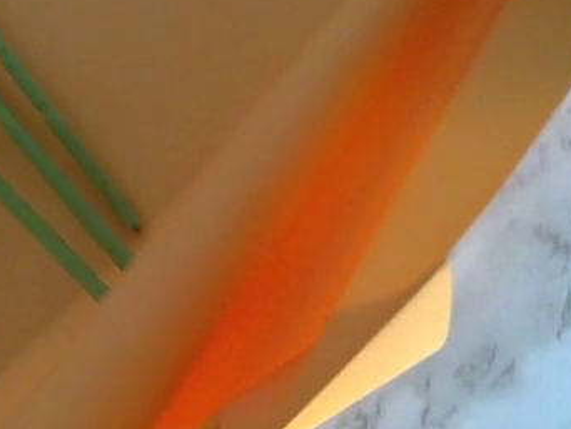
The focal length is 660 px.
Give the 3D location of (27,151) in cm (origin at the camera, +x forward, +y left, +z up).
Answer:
(19.6, 7.9, 2.0)

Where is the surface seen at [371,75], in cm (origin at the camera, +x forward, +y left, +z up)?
(19.0, -2.4, 3.8)

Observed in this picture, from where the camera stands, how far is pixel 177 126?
7.74 inches

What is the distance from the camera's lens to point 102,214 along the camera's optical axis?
0.193 metres

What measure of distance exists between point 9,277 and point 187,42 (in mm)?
90

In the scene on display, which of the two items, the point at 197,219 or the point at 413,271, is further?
the point at 197,219

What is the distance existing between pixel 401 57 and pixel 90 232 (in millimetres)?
102

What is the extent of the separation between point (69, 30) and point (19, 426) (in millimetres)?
123

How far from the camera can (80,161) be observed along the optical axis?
0.640 ft

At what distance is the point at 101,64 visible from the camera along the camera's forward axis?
0.662ft

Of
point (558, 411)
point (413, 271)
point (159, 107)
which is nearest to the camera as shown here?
point (413, 271)

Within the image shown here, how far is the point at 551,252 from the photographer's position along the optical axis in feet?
0.602

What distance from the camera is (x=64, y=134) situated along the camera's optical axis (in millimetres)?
196

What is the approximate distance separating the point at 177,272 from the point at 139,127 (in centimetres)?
4.7

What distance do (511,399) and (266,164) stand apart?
9.2 cm

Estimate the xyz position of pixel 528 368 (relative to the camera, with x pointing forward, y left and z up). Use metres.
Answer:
(0.179, -0.065, -0.041)

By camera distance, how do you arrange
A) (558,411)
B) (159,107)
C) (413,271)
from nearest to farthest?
(413,271) → (558,411) → (159,107)

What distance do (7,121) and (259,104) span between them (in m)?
0.078

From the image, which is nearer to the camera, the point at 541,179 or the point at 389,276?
the point at 389,276

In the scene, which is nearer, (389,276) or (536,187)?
(389,276)

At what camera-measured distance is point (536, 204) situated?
0.186 meters

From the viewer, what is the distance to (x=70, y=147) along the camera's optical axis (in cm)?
19.6

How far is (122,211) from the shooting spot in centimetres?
19.2
